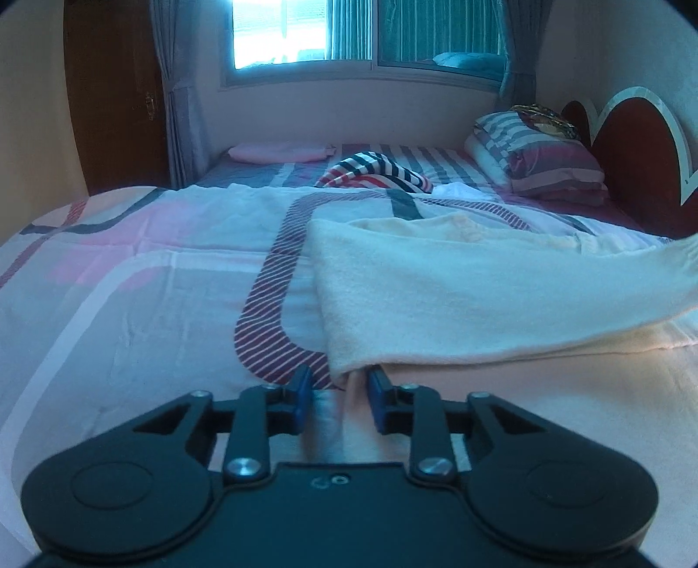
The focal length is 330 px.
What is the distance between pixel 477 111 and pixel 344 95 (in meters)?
0.753

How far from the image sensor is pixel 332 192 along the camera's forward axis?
37.0cm

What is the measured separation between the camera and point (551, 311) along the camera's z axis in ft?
0.662

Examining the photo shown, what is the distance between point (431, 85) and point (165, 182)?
5.438 ft

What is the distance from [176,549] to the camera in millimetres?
37

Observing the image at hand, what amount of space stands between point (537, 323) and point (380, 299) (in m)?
0.110

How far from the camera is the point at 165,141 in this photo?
61.06 inches

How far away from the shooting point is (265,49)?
1.491m

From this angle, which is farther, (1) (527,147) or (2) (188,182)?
(2) (188,182)

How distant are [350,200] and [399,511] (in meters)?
0.332

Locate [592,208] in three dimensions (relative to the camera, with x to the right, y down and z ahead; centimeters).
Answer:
(107.3, -38.9, 105.6)

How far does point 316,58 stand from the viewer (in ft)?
5.037

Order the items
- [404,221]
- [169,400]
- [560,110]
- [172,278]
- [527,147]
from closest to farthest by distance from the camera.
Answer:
1. [169,400]
2. [172,278]
3. [404,221]
4. [527,147]
5. [560,110]

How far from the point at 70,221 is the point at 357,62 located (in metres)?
1.684

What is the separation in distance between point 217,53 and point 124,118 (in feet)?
2.320

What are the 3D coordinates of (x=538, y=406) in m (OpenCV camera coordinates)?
(0.108, 0.060, 0.150)

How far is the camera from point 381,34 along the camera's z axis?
52.57 inches

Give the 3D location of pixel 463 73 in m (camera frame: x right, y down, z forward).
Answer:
(0.694, -1.294, 1.443)

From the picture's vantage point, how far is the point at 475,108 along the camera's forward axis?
150.4cm

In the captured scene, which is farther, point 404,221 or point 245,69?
point 245,69

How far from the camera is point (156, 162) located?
5.345ft

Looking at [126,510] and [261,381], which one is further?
[261,381]

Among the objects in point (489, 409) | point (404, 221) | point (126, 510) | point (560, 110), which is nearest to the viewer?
point (126, 510)
